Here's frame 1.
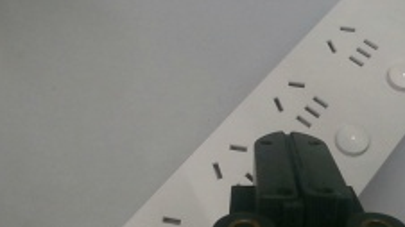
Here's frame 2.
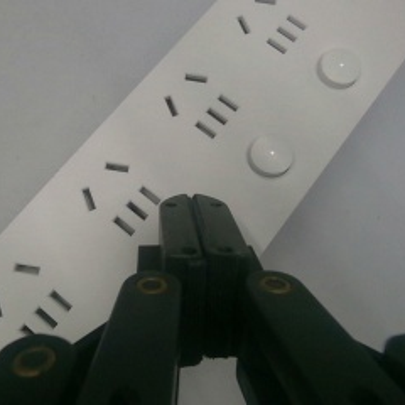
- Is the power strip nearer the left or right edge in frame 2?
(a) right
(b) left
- (b) left
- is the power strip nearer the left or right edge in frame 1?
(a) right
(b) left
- (a) right
